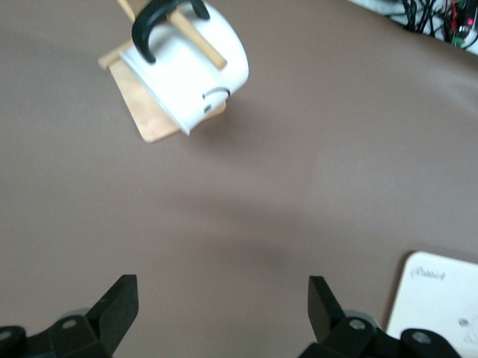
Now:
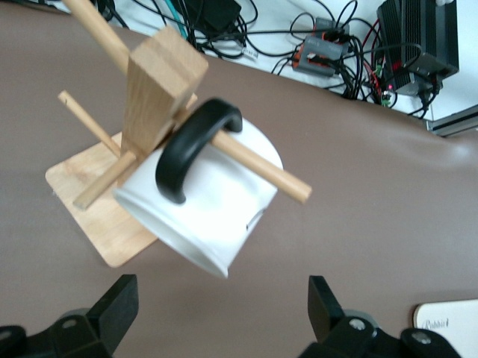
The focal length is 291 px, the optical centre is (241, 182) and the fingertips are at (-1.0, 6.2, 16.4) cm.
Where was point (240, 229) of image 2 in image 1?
[197, 97]
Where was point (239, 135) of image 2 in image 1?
[205, 22]
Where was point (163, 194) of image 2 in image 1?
[139, 52]
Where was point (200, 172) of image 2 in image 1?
[169, 44]
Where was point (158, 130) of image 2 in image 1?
[141, 1]
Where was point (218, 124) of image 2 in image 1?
[172, 4]
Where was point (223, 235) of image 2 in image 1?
[183, 97]
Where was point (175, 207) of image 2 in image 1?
[148, 66]
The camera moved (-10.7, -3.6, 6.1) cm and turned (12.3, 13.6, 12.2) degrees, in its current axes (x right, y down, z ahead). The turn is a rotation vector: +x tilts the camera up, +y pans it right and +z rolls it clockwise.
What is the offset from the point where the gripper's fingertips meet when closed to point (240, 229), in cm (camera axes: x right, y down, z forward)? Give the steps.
Same point in image 1: (197, 97)
Lens distortion: small
Corrected for the turn = (197, 97) rotated by (-12.3, -13.6, -12.2) degrees = (114, 177)
Disparity in x = 114 - 240 = -126 px
Pixels from centre = 114 - 241 = -127 px
Depth = (focal length · move right - pixels from centre · move ahead) / disparity = (291 · (-10.7) - (-127) · 6.1) / (-126) = (-3113.7 - (-774.7)) / (-126) = -2339 / (-126) = 18.6 cm
Right of the camera = (x - centre x) · depth / focal length = (240 - 241) · 18.6 / 291 = -0.1 cm
Down from the camera = (y - centre y) · depth / focal length = (229 - 182) · 18.6 / 291 = 3.0 cm
From the fingertips = (right, down, depth) - fingertips = (-0.1, 3.0, 18.6) - (-1.0, 6.2, 16.4) = (0.9, -3.2, 2.2) cm
If I closed now, would that point be between the fingertips? no
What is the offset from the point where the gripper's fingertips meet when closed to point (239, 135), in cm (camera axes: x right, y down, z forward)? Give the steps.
Same point in image 1: (205, 22)
Lens distortion: small
Corrected for the turn = (205, 22) rotated by (-12.3, -13.6, -12.2) degrees = (111, 105)
Disparity in x = 111 - 239 = -128 px
Pixels from centre = 111 - 241 = -130 px
Depth = (focal length · move right - pixels from centre · move ahead) / disparity = (291 · (-10.7) - (-130) · 6.1) / (-128) = (-3113.7 - (-793)) / (-128) = -2320.7 / (-128) = 18.1 cm
Right of the camera = (x - centre x) · depth / focal length = (239 - 241) · 18.1 / 291 = -0.1 cm
Down from the camera = (y - centre y) · depth / focal length = (135 - 182) · 18.1 / 291 = -2.9 cm
From the fingertips = (right, down, depth) - fingertips = (-0.1, -2.9, 18.1) - (-1.0, 6.2, 16.4) = (0.9, -9.1, 1.7) cm
If I closed now, would that point be between the fingertips? no
